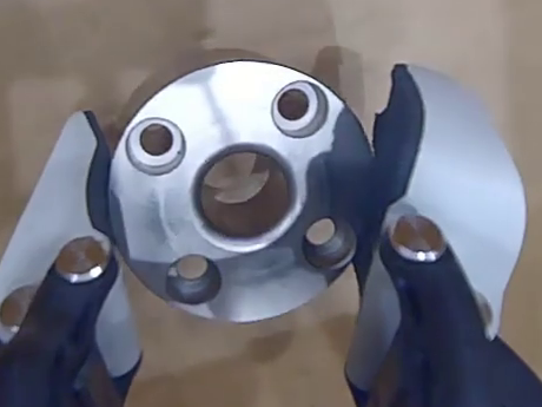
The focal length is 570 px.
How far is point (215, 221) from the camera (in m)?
0.11
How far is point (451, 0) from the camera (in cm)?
13.7
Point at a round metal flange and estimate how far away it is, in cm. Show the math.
Position in the image: (193, 159)
Edges: (210, 318), (259, 61)
Apparent size = sqrt((259 - 210)^2 + (318 - 61)^2) = 262 px
Real size: about 5.1 cm
Distance = focal length * real size / apparent size = 570 * 5.1 / 262 = 11.1 cm
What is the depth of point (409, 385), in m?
0.07
